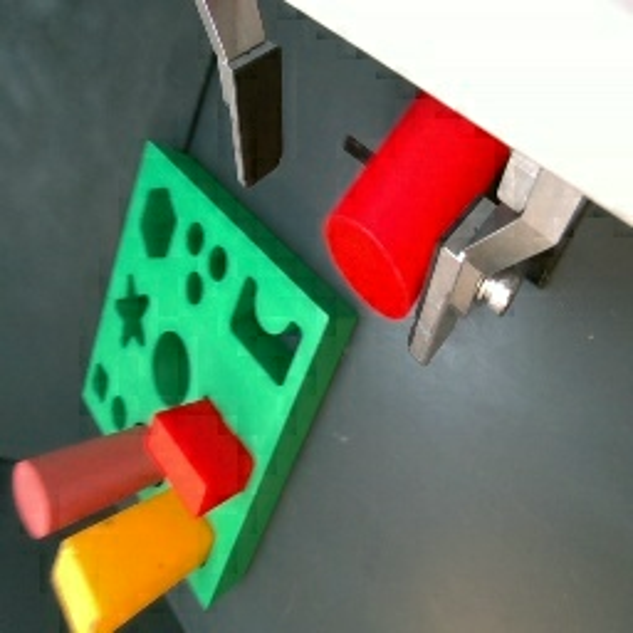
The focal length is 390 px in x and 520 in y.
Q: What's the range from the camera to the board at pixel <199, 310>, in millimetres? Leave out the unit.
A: 330
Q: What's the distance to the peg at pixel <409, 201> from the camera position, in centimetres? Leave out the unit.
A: 16.3
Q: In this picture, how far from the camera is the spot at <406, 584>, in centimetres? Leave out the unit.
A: 29.1
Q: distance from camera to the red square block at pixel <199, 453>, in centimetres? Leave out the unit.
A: 27.7
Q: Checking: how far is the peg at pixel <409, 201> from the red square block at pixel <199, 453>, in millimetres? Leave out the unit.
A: 199
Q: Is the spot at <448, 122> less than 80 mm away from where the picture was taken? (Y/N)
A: N
